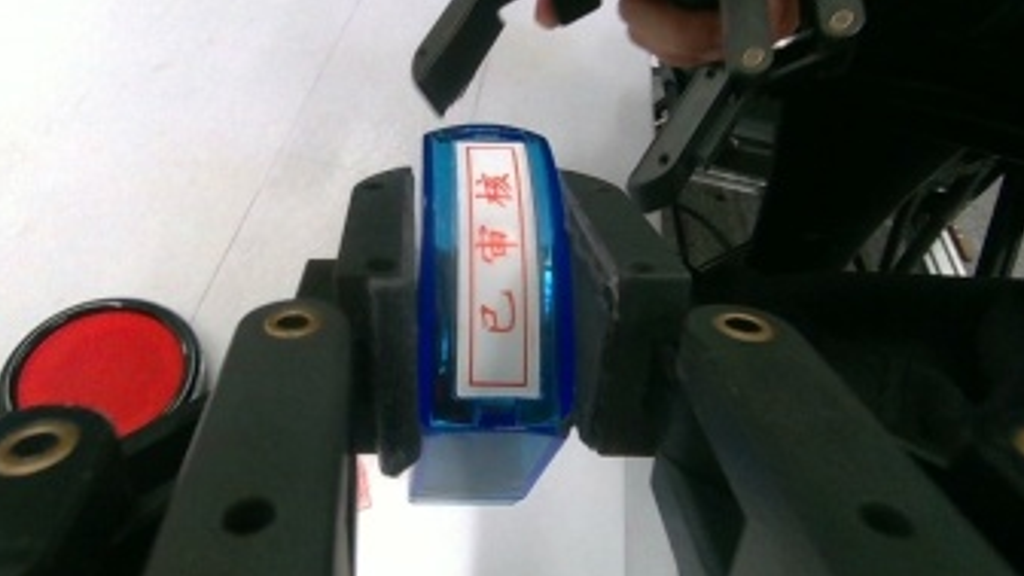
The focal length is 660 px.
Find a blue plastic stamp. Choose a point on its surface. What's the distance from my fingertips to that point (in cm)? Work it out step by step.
Where the fingertips would meet: pixel (464, 261), depth ≈ 10.8 cm
Blue plastic stamp: pixel (495, 345), depth ≈ 8.3 cm
Ahead = object depth - fingertip depth = 8.3 - 10.8 = -2.5 cm
Right of the fingertips ≈ 0.3 cm
Down from the fingertips ≈ 1.2 cm
Distance = √(ahead² + right² + down²) = √((-2.5)² + 0.3² + 1.2²) = 2.8 cm
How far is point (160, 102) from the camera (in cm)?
34.9
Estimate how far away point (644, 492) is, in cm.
24.9
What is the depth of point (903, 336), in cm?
31.4
